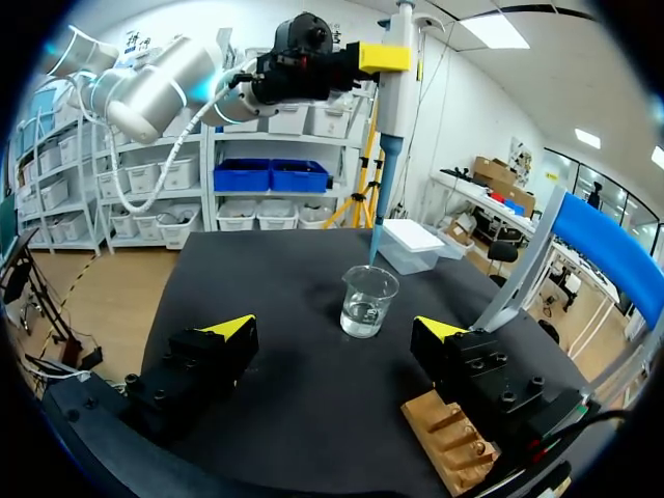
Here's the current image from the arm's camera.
* **the point at (x=324, y=287) range from camera (cm):** 36
* **the point at (x=442, y=171) vs the point at (x=493, y=227) nearer camera:** point at (x=442, y=171)
* **range the point at (x=253, y=267) to the point at (x=390, y=197) (cm):** 238
* **the point at (x=306, y=144)/the point at (x=253, y=267) closer to camera:** point at (x=253, y=267)
